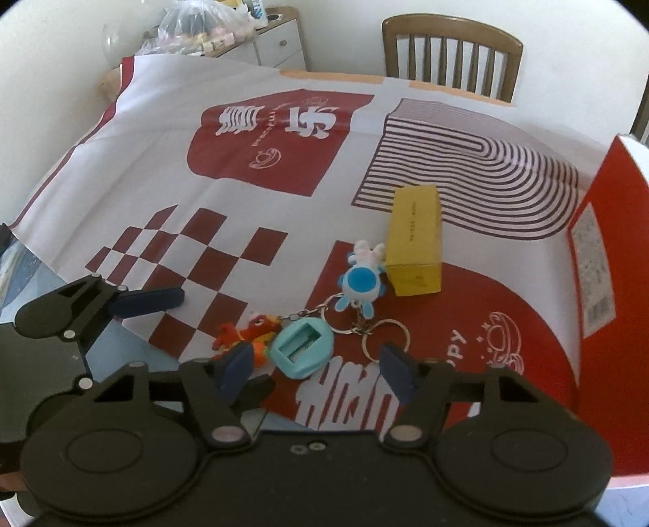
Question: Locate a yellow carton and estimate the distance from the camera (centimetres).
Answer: (415, 243), 18 centimetres

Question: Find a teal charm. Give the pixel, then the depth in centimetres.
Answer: (302, 347), 17 centimetres

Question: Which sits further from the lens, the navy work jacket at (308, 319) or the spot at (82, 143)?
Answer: I'd need a view that shows the navy work jacket, and this one doesn't.

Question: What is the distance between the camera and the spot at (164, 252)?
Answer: 24 centimetres from the camera.

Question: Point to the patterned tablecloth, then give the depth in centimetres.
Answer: (134, 146), 39 centimetres

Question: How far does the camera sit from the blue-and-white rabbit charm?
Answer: Depth: 19 centimetres.

